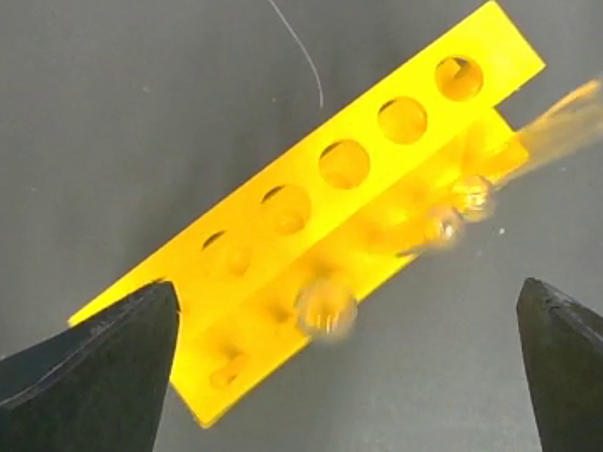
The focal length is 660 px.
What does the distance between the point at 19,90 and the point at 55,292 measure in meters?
0.12

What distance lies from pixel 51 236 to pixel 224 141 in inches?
4.25

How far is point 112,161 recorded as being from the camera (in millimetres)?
375

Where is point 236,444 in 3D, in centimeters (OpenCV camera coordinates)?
(-3.5, 11.8, 36.0)

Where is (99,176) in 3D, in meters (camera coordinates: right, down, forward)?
(-0.112, -0.027, 0.374)

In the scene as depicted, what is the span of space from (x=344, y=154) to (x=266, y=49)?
12.6cm

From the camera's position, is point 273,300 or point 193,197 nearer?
point 273,300

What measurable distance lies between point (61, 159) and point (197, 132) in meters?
0.08

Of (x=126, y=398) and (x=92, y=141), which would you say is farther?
(x=92, y=141)

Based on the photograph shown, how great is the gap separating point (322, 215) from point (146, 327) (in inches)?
6.06

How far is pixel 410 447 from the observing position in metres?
0.36

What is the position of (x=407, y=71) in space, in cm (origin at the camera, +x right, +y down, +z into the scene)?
(4.6, -6.6, 28.2)

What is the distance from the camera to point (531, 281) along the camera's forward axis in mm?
167

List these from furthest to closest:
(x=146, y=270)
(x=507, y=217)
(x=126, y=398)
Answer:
(x=507, y=217)
(x=146, y=270)
(x=126, y=398)

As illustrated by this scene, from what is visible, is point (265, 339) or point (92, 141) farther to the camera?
point (92, 141)

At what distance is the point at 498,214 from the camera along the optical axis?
1.216 ft

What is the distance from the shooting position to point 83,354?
0.339 feet

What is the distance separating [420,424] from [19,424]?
0.31m

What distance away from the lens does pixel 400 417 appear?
1.185ft

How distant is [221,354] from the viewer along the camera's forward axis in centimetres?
34.8

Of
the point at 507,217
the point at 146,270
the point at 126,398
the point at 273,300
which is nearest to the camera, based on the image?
the point at 126,398

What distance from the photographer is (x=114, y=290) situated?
277mm

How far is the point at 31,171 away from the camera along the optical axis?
37.4 cm
